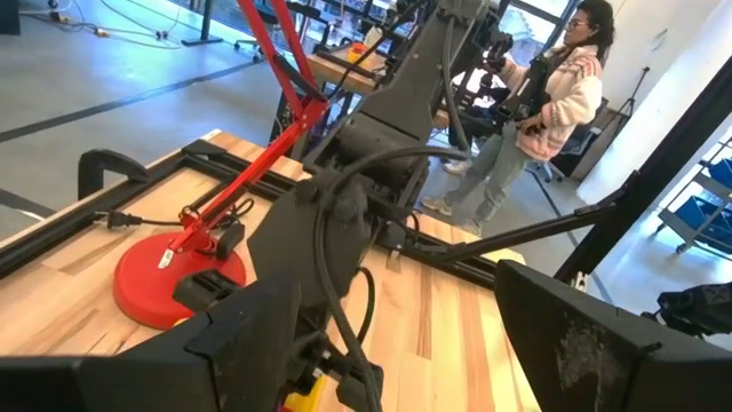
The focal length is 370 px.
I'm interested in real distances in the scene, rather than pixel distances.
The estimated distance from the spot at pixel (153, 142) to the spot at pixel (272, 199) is 203.8cm.
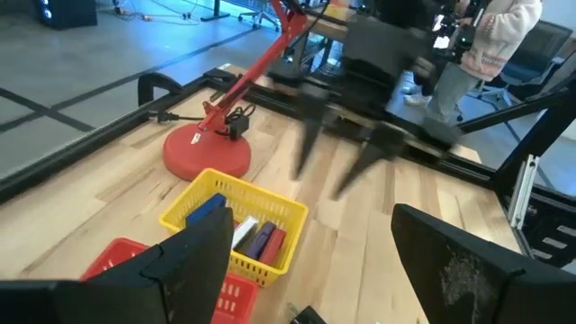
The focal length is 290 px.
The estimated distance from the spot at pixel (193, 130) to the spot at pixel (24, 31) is 340.0cm.
